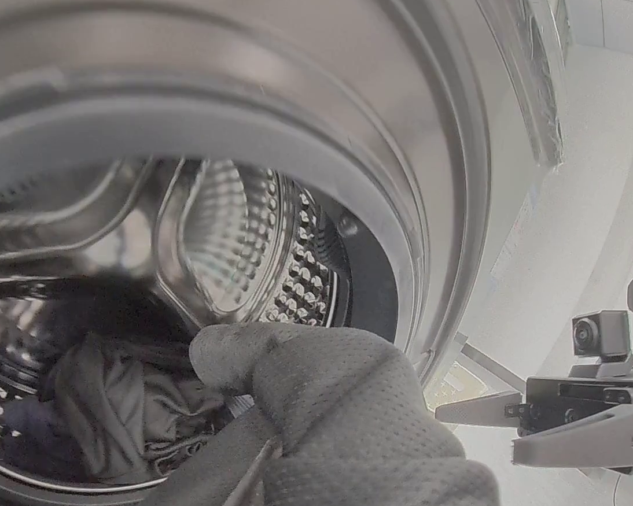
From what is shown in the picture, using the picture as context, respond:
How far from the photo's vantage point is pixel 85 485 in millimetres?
162

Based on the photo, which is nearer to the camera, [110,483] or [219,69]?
[219,69]

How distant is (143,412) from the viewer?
21.6cm

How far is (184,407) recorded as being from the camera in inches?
9.69

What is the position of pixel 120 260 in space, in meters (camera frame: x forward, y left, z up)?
(0.313, 0.231, -0.005)

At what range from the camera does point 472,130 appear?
0.481ft

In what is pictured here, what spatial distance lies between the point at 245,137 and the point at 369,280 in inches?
4.84

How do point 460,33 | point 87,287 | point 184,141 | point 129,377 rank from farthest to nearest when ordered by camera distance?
point 87,287 → point 129,377 → point 460,33 → point 184,141

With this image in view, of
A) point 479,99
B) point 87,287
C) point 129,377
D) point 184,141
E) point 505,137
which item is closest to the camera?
point 184,141

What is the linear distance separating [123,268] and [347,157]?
326mm

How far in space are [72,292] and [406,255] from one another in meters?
0.371

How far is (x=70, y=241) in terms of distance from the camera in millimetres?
272

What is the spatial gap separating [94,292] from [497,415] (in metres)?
0.430

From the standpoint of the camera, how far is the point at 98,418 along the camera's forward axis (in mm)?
191

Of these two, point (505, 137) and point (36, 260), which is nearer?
point (505, 137)

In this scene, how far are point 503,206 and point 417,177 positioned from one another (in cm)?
11.9

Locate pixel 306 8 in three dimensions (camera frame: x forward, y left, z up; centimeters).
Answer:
(7.7, 0.2, 7.4)

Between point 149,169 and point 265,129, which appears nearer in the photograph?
point 265,129

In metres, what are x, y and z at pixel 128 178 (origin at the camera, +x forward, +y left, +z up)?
(0.293, 0.205, 0.085)

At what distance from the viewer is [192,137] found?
2.73 inches

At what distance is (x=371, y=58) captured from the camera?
0.320 feet

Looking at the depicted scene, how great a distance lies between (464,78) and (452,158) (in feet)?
0.133

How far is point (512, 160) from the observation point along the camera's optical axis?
7.47 inches
